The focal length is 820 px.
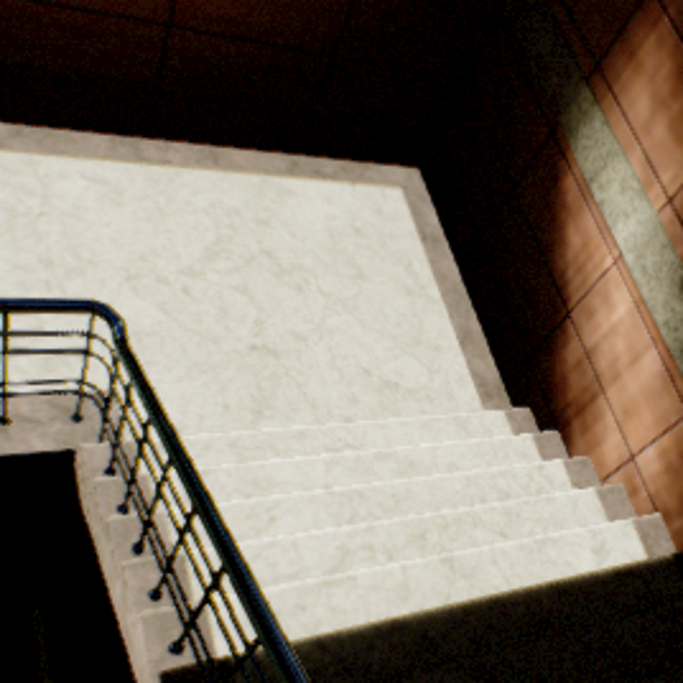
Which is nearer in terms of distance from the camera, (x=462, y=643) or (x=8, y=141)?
(x=462, y=643)

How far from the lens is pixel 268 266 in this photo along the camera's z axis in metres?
5.48

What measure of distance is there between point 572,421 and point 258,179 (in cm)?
271

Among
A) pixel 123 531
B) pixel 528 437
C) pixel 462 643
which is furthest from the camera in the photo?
pixel 528 437

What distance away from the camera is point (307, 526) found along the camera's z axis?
390cm

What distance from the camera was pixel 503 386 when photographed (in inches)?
218

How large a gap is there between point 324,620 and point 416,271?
315cm

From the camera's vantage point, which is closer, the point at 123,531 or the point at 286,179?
the point at 123,531

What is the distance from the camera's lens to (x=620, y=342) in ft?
14.7

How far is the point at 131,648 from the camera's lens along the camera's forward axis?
131 inches

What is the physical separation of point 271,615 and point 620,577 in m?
2.20

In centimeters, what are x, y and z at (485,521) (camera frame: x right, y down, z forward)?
(75, 92, 401)

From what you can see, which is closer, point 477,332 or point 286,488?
point 286,488

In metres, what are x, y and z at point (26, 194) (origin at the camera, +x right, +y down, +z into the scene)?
(-1.73, -0.79, 5.20)

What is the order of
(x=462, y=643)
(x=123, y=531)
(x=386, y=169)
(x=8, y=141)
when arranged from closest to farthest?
1. (x=462, y=643)
2. (x=123, y=531)
3. (x=8, y=141)
4. (x=386, y=169)

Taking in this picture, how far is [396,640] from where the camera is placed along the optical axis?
314cm

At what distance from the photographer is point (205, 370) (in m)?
4.87

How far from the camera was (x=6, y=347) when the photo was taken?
383 centimetres

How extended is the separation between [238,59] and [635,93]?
244 centimetres

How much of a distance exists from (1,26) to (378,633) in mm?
3811

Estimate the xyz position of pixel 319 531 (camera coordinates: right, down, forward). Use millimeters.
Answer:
(-77, 879, 3712)

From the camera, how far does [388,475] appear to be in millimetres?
4419

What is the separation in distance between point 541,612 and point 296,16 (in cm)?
376
